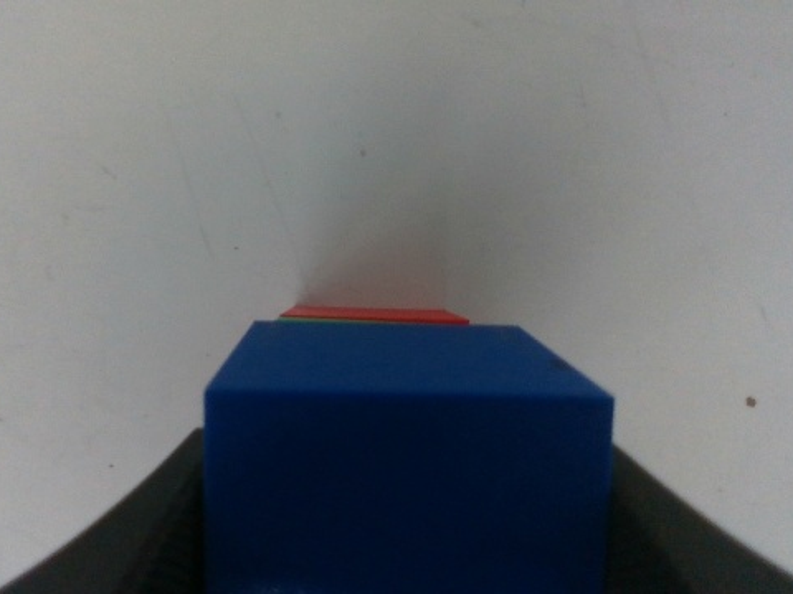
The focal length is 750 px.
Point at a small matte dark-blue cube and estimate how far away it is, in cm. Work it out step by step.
Pixel: (408, 439)
Opposite edges: (205, 457), (610, 457)
Apparent size = 610 - 205 = 405 px
Real size ≈ 5.8 cm
Distance = focal length * real size / apparent size = 750 * 5.8 / 405 = 10.7 cm
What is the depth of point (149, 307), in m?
0.239
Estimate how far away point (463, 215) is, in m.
0.243
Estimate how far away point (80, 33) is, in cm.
23.4
